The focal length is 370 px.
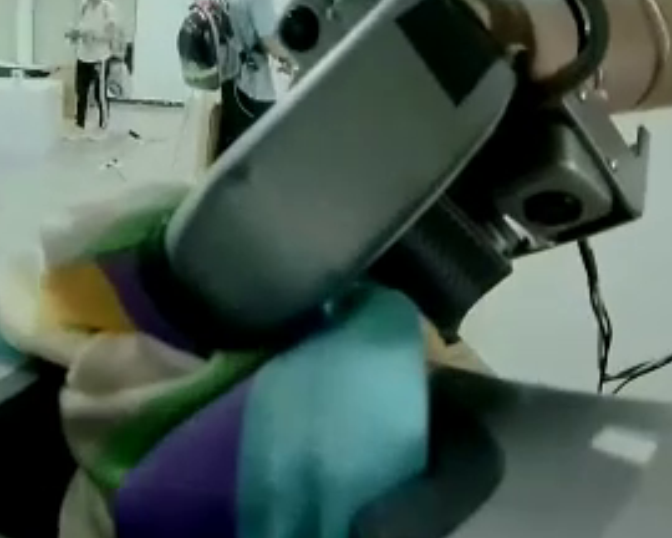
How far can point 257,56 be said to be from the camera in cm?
166.7

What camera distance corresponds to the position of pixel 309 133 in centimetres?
6.6

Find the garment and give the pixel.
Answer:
(262, 491)

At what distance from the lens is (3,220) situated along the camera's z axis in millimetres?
1485

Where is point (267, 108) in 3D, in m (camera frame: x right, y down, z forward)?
(-0.325, -0.834, 1.841)

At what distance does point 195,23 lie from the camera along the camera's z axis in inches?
54.89

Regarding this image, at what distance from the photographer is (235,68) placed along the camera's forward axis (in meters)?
1.590

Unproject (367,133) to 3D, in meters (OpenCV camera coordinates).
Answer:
(0.007, -0.025, 0.069)

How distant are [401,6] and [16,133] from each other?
3241 millimetres

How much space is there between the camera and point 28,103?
1.991 m

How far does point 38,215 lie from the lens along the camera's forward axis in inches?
64.47

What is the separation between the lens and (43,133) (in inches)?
85.72
